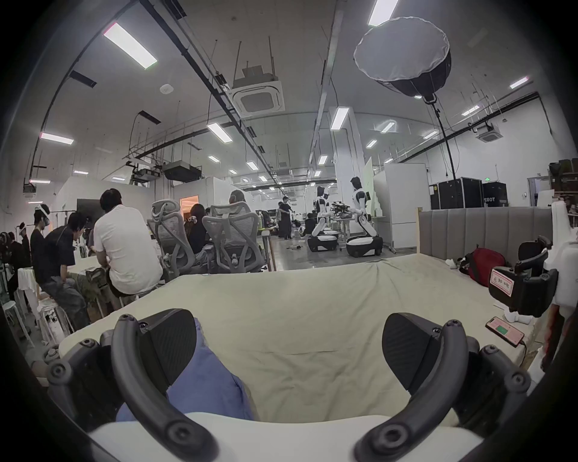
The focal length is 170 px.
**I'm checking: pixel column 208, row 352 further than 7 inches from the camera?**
yes

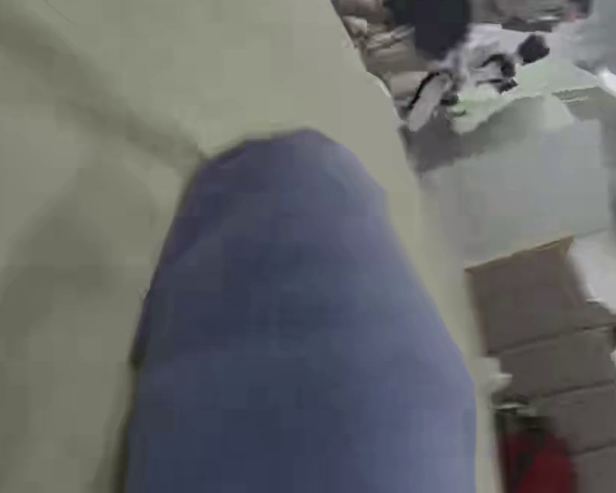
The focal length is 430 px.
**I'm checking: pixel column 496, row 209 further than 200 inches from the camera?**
no

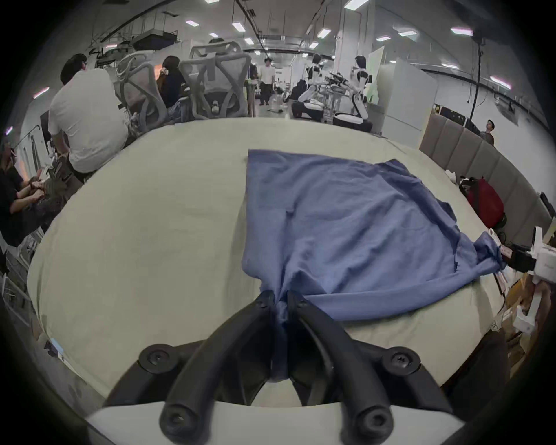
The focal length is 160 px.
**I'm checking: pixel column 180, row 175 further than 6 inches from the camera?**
yes

